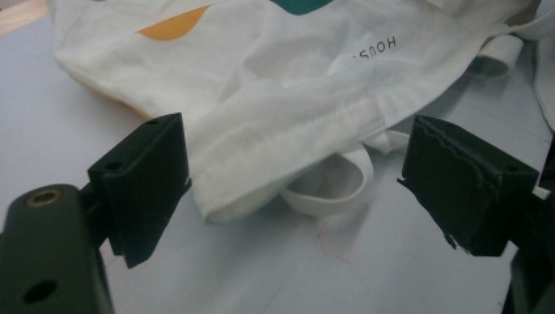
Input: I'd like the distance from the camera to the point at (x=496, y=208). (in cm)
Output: 6.7
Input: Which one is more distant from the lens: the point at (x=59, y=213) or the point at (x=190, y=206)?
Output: point at (x=190, y=206)
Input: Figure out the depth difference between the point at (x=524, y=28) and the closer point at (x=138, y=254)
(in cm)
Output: 17.3
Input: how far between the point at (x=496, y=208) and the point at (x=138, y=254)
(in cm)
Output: 9.1
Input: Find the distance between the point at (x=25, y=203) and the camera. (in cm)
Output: 6.4
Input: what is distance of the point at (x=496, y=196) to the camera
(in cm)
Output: 6.6
